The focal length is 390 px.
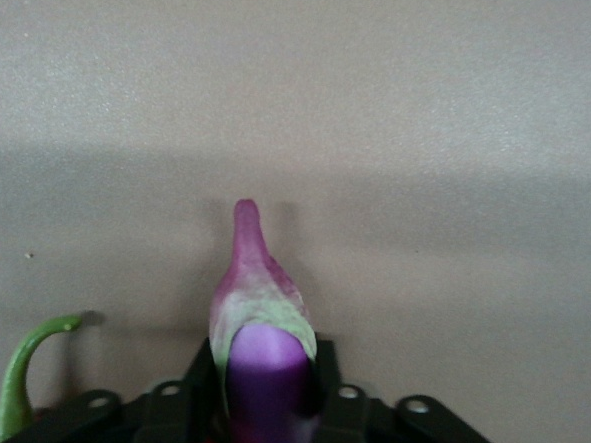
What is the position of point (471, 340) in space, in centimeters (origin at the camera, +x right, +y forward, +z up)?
(7.3, 16.0, -5.0)

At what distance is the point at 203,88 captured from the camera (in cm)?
14.1

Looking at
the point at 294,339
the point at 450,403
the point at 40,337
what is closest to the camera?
the point at 294,339

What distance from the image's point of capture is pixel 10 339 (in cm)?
15.6

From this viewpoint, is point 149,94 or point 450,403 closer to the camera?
point 149,94

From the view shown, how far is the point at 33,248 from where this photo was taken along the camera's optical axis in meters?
0.150

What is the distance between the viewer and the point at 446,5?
0.454 feet

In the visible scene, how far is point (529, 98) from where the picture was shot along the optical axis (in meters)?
0.144

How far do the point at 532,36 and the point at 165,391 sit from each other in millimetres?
174

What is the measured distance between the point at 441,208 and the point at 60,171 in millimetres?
146

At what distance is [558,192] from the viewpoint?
15.1 centimetres

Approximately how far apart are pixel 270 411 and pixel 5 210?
0.409ft

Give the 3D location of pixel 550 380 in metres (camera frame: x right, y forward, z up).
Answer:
(0.109, 0.164, -0.068)

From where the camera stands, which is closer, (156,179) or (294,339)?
(294,339)

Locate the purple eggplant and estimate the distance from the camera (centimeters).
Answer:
[263, 369], 12.0 centimeters

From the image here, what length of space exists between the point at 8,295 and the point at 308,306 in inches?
4.74

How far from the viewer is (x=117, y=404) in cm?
11.0

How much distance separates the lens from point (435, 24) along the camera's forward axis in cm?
13.9
